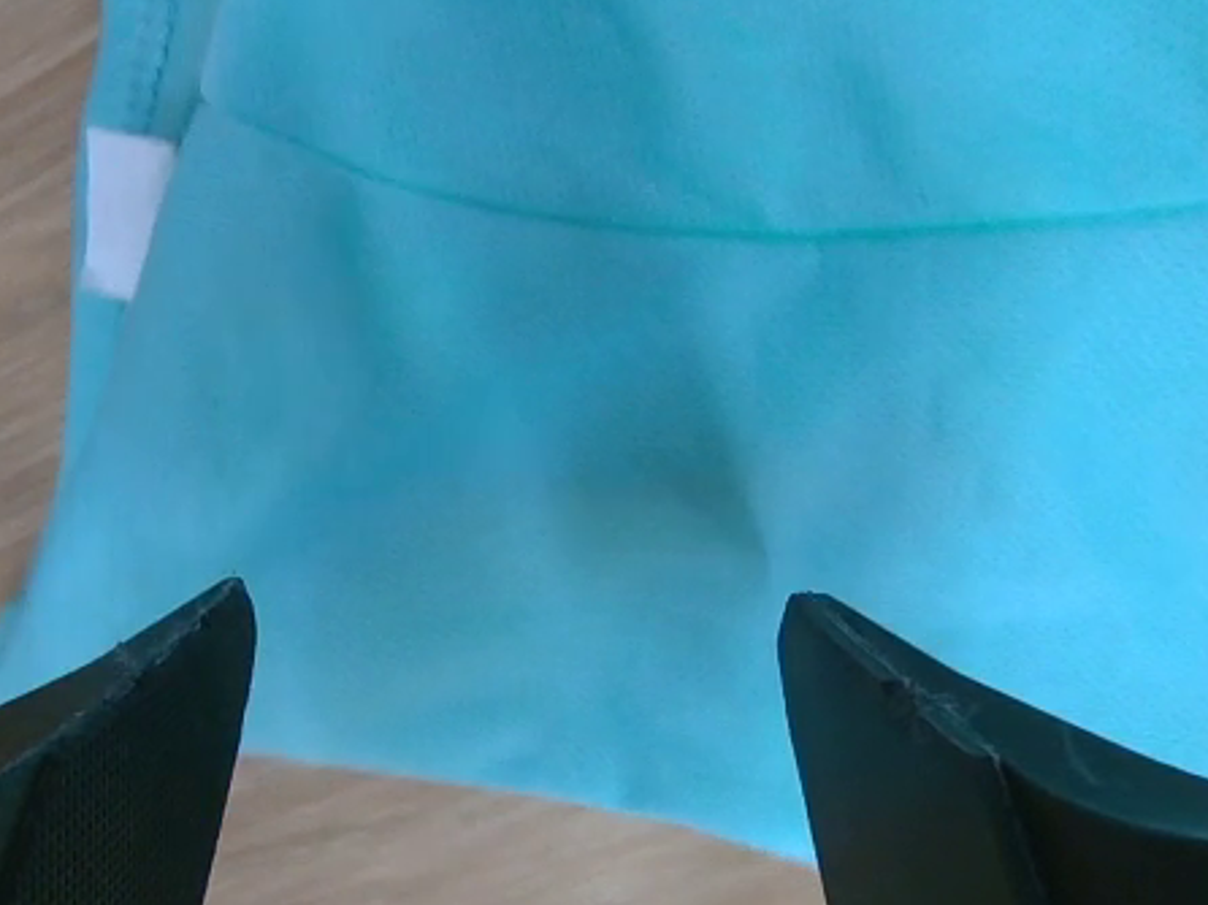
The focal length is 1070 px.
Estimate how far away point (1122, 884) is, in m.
0.065
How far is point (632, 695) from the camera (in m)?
0.185
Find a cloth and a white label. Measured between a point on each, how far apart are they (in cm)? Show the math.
Cloth: pixel (689, 226), depth ≈ 16.0 cm
White label: pixel (128, 166), depth ≈ 17.1 cm
Difference in the image plane ≈ 9.0 cm
Depth difference = 17.1 - 16.0 = 1.1 cm
Total distance = √(difference in the image plane² + depth difference²) = √(9.0² + 1.1²) = 9.1 cm
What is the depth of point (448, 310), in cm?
16.8
